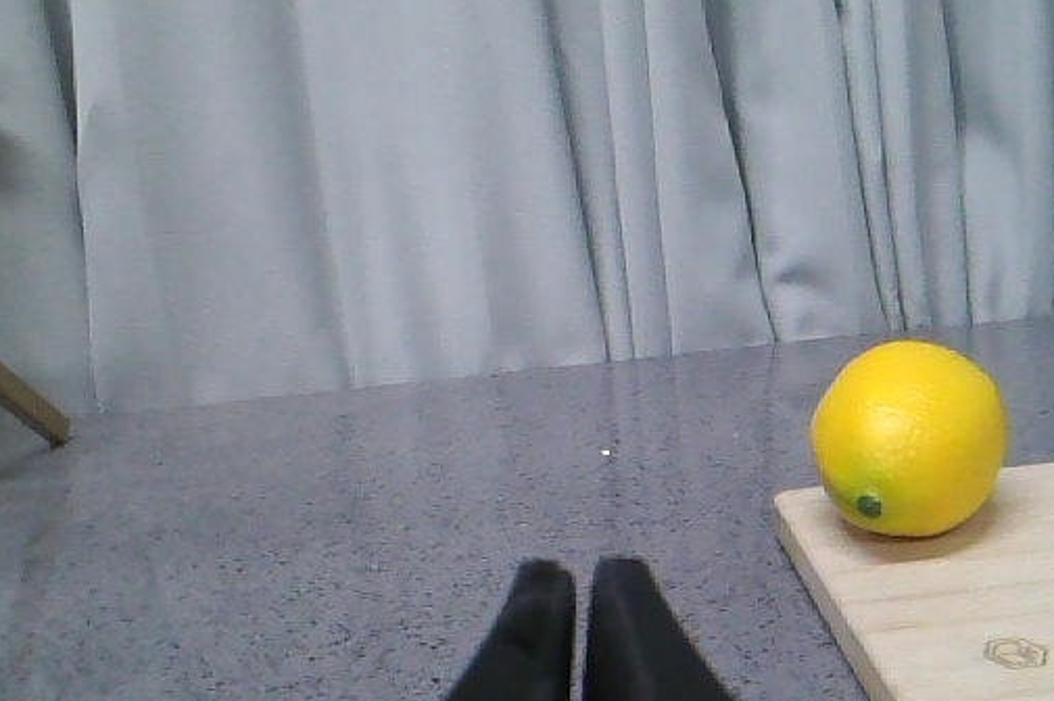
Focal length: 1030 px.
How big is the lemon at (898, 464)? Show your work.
Physical span: about 7.4 cm
Edge pixels: (877, 530), (939, 344)
Span in the image = sqrt((939 - 877)^2 + (530 - 344)^2) = 196 px
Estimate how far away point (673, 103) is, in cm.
70.1
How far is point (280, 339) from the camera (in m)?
0.75
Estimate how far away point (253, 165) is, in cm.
71.9
